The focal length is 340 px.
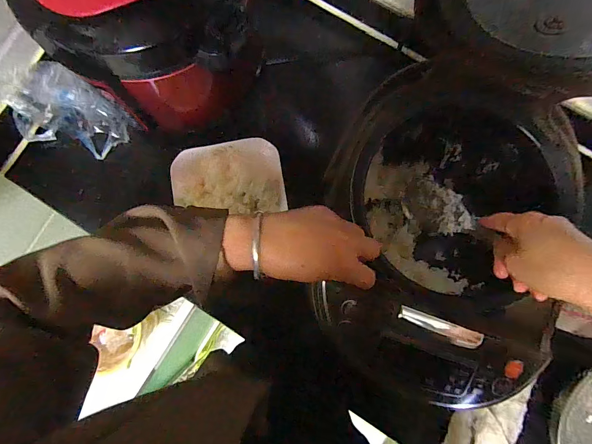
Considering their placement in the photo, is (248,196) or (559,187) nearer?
(559,187)

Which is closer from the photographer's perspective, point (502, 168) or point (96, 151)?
point (502, 168)

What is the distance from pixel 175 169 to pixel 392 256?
35.6cm

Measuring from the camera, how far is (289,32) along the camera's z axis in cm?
65.3

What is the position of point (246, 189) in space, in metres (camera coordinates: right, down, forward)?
(-0.077, -0.050, 0.511)

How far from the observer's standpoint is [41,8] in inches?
13.46

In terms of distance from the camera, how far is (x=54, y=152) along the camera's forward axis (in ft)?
1.89

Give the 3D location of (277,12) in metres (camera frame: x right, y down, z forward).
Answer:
(-0.036, -0.389, 0.626)

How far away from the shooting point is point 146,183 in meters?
0.58

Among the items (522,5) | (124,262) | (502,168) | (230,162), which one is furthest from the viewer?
(230,162)

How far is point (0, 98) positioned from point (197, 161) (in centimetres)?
32.1

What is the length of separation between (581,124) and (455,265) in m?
0.34

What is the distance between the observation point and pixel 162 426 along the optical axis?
0.903 ft

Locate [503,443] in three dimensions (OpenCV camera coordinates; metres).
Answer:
(0.294, 0.316, 0.503)

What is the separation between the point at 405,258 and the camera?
46.7cm

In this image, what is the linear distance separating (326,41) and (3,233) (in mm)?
741

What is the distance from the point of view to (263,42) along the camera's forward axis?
2.125ft

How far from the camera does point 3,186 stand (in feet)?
1.93

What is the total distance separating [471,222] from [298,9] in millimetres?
497

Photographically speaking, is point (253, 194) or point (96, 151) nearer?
point (253, 194)

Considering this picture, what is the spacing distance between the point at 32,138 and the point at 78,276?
0.47 metres

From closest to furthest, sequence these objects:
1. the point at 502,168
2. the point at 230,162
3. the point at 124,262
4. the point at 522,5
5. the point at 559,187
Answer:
the point at 124,262 → the point at 522,5 → the point at 559,187 → the point at 502,168 → the point at 230,162

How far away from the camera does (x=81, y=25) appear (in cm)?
36.6
